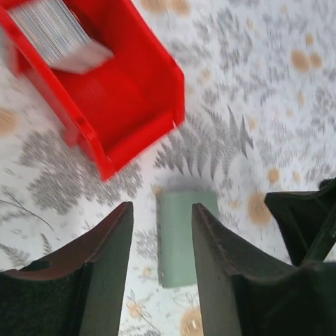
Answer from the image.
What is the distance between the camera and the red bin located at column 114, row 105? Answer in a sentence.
It's about 348 mm away.
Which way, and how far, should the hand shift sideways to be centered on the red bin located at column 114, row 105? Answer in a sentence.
It's 59 mm to the left.
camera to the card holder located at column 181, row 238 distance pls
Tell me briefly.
Roughly 358 mm from the viewpoint.
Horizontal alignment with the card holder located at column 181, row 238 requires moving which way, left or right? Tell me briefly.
My answer: right.
